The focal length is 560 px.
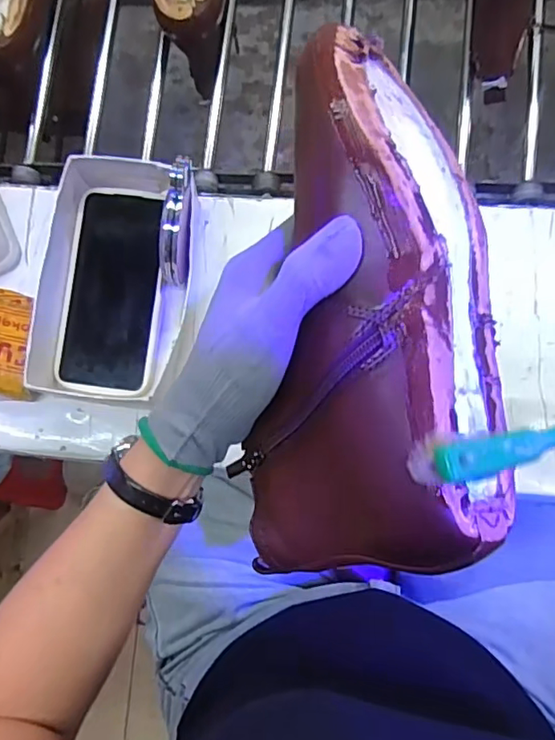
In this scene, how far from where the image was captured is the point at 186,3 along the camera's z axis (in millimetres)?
526

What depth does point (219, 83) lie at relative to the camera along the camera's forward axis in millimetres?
550

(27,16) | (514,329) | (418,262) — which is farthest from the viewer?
(27,16)

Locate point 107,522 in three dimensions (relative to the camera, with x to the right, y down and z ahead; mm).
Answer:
(-87, 79, 274)

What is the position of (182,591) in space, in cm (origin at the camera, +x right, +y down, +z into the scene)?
(-9.0, 20.8, 50.1)

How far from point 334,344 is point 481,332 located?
66 mm

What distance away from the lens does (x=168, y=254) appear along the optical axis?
1.364 ft

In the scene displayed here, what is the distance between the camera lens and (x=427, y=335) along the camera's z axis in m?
0.224

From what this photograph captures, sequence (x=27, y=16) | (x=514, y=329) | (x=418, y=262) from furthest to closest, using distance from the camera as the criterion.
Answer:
(x=27, y=16), (x=514, y=329), (x=418, y=262)

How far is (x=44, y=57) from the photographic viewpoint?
22.00 inches

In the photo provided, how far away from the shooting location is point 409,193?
236mm

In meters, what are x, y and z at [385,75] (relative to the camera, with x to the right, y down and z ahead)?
(0.050, -0.138, 0.280)

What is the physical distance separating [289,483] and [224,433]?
4.1 centimetres

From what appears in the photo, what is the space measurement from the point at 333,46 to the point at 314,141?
0.041m

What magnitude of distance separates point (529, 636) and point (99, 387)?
42.1cm

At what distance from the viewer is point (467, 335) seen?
0.246m

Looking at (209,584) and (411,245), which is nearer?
(411,245)

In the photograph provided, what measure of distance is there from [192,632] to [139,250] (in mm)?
340

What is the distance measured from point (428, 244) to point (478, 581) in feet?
1.283

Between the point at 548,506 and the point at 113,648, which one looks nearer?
the point at 113,648

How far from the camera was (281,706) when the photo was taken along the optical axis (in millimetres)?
233

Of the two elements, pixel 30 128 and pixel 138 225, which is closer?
pixel 138 225

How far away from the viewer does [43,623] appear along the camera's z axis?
0.258m
